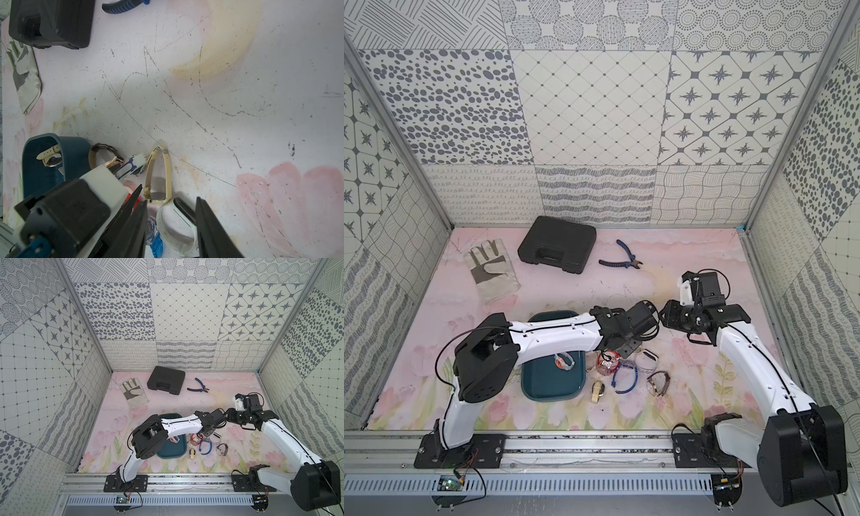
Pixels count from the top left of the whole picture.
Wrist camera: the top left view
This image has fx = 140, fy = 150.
[request] Tell me the distance from the viewpoint to the spot at 45,112.
a: 150.5 cm
b: 293.9 cm
c: 77.1 cm
d: 39.5 cm
[reply] d
[request] Which is farther out, the spot at 184,85 or the cream-strap watch at 50,156?
a: the spot at 184,85
b: the cream-strap watch at 50,156
[reply] b
[request] Which has the lower depth value, the spot at 38,173 or the spot at 295,58?
a: the spot at 295,58
b: the spot at 38,173
[reply] a
[request] I'd like the distance from the camera to the spot at 180,224.
a: 34.6 cm
b: 22.3 cm
[reply] b
